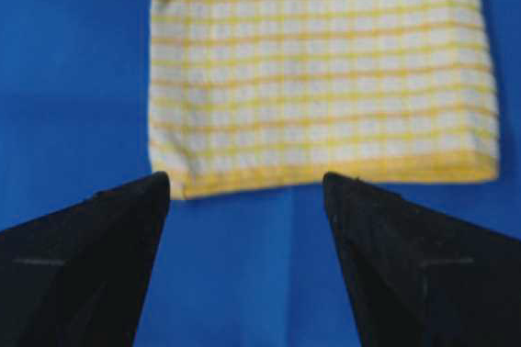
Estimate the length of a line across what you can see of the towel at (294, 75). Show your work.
True size ≈ 18.1 cm
Edge pixels: (149, 84), (491, 63)
Size in the image = √((491 − 149)² + (84 − 63)²) = 343 px
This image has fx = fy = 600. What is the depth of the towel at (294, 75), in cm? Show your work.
Distance from the camera = focal length × true size ÷ size in the image = 600 × 18.1 ÷ 343 = 31.7 cm
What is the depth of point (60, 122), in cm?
33.4
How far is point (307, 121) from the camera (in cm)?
31.4
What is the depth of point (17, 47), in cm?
35.2
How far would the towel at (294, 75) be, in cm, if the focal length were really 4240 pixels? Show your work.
Distance from the camera = focal length × true size ÷ size in the image = 4240 × 18.1 ÷ 343 = 223.7 cm
